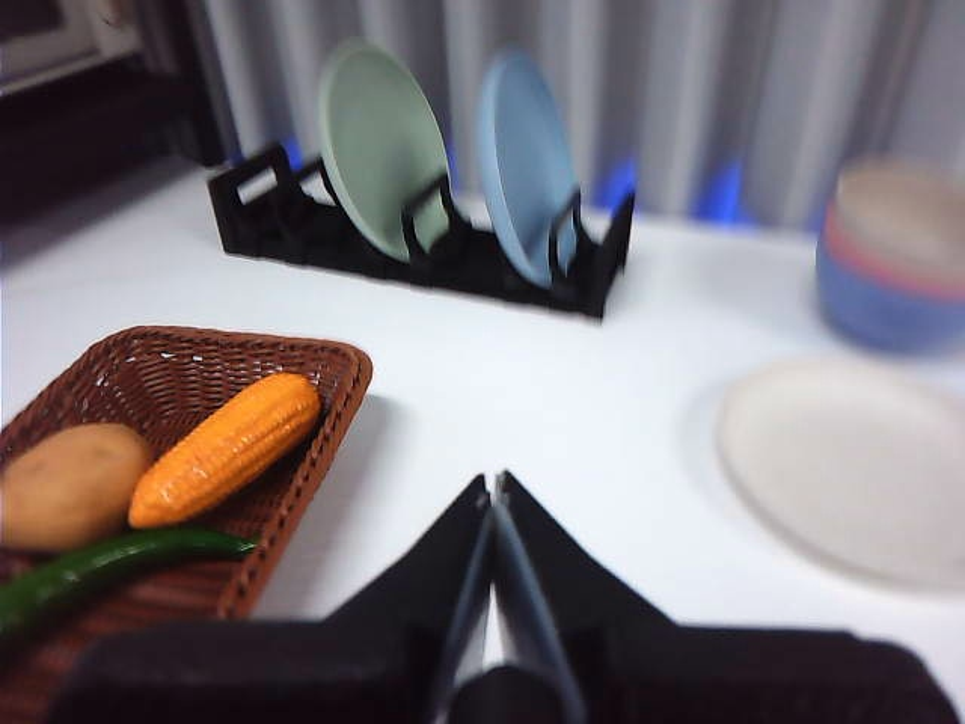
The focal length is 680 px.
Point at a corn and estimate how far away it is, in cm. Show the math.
Position in the image: (228, 445)
Endpoints: (135, 525), (313, 383)
Span in pixels = √((313 - 135)² + (525 - 383)²) = 228 px
Actual span ≈ 12.6 cm
Distance from the camera = focal length · actual span / span in pixels = 680 · 12.6 / 228 = 37.6 cm
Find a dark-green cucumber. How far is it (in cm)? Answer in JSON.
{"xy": [106, 563], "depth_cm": 33.8}
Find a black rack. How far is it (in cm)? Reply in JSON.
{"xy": [462, 263], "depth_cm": 64.1}
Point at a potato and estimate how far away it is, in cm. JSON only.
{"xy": [68, 483], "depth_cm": 34.1}
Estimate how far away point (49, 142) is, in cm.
65.4
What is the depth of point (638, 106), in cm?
71.3
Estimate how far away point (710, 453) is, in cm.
46.5
